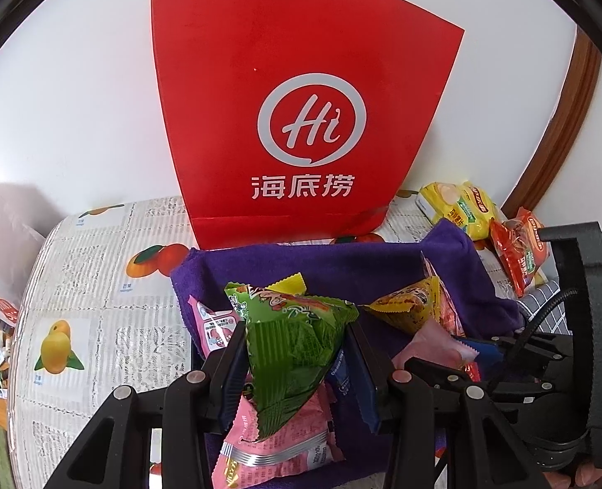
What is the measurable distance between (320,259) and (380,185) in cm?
9.8

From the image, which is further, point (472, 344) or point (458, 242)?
point (458, 242)

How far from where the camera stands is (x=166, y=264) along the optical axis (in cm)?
26.0

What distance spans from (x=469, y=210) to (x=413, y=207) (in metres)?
0.096

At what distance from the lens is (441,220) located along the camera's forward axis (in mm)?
302

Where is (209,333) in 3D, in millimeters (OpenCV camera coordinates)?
(-61, 59, 156)

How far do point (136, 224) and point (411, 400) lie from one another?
35.6 centimetres

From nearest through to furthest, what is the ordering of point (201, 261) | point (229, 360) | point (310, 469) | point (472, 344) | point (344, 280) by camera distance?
1. point (229, 360)
2. point (310, 469)
3. point (472, 344)
4. point (201, 261)
5. point (344, 280)

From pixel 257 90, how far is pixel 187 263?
0.528ft

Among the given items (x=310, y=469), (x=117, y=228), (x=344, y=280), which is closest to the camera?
(x=310, y=469)

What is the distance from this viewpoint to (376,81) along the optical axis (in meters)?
0.155

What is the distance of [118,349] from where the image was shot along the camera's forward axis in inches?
7.24

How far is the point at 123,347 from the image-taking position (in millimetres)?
187

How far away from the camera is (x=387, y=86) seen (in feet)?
0.522

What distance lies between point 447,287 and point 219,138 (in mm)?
287

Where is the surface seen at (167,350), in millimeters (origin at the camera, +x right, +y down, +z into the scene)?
(-123, 95, 195)

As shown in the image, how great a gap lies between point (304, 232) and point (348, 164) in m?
0.098

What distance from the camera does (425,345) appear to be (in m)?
0.171

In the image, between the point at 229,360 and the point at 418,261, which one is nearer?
the point at 229,360

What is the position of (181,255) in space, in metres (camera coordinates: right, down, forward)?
(-0.138, 0.011, 0.273)

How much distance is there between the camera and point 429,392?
0.063 m

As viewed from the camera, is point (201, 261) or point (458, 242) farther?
point (458, 242)

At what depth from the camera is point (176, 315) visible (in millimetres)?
221
